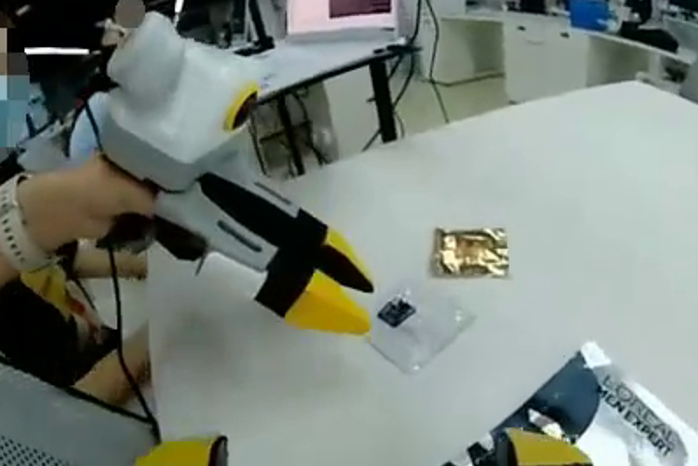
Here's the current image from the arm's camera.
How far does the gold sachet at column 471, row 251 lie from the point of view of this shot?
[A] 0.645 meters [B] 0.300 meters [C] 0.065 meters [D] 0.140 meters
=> B
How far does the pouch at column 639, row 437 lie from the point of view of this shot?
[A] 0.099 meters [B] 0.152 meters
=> B
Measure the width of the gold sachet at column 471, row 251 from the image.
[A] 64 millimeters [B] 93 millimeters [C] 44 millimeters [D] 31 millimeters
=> A
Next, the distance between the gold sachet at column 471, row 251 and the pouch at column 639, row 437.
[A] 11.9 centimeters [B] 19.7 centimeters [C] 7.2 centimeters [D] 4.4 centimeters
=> B
